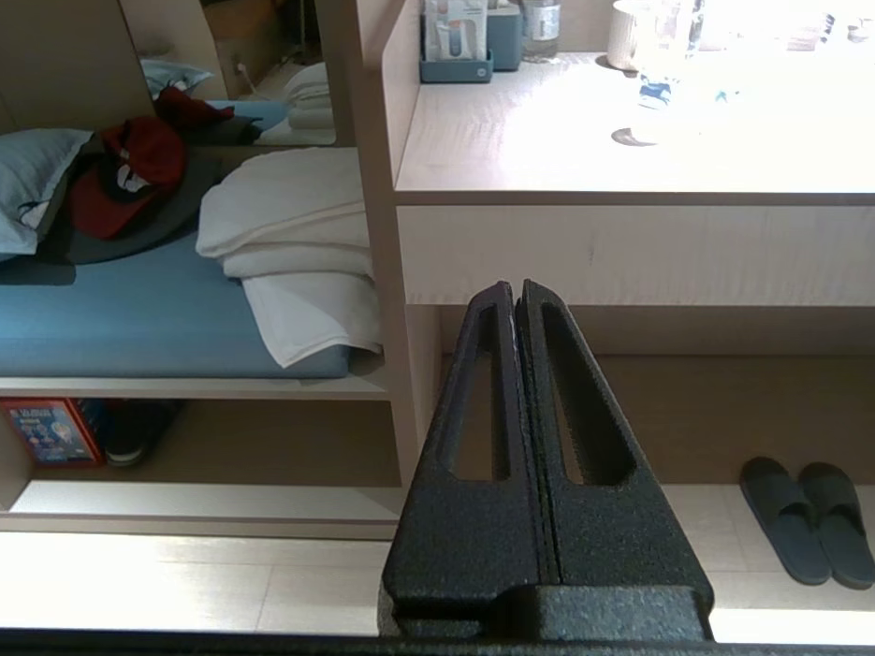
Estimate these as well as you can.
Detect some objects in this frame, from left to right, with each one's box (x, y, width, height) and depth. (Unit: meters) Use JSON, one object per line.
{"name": "red cap", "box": [68, 117, 118, 122], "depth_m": 1.078}
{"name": "black shoe", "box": [100, 400, 81, 67], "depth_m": 1.240}
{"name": "light blue pillow", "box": [140, 59, 73, 40], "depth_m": 1.152}
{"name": "white folded towel", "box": [197, 148, 167, 110], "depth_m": 0.933}
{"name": "white folded towel", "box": [221, 242, 151, 37], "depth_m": 0.922}
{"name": "white folded towel", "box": [242, 272, 140, 95], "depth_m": 0.892}
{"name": "blue tissue box", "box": [487, 4, 37, 67], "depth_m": 0.965}
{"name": "gray slipper", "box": [740, 458, 91, 127], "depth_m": 1.173}

